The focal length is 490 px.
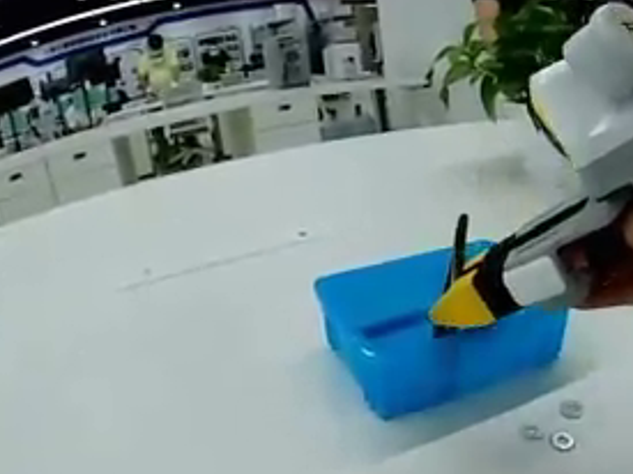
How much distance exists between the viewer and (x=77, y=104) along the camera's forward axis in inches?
176.37

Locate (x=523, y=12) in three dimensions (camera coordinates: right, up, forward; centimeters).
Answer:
(33.1, 37.3, 67.8)

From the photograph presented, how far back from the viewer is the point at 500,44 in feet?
2.27

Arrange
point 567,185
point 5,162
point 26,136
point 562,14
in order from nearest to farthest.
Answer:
point 562,14 → point 567,185 → point 5,162 → point 26,136

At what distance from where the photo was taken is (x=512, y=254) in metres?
0.23

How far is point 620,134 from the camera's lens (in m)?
0.17

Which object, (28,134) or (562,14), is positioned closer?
(562,14)

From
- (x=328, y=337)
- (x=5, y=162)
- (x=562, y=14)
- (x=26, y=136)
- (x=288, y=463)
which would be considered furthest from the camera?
(x=26, y=136)

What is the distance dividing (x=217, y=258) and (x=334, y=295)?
0.801ft

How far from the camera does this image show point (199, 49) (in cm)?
479.7

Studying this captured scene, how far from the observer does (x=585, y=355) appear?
0.33 metres

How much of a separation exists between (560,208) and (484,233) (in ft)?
1.05

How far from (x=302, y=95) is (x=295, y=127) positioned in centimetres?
19.6

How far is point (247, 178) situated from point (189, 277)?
0.42m

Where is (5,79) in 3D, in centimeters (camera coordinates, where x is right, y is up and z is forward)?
(-345.0, 192.0, 449.5)

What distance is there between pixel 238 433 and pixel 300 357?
91 millimetres

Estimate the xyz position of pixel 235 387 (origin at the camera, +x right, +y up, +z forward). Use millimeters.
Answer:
(-60, -111, 345)

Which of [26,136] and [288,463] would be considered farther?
[26,136]

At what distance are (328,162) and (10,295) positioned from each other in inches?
25.12

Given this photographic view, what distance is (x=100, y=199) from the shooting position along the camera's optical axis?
984mm

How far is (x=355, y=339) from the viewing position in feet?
0.96

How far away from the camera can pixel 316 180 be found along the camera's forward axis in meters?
0.85

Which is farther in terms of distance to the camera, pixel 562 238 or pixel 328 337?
pixel 328 337
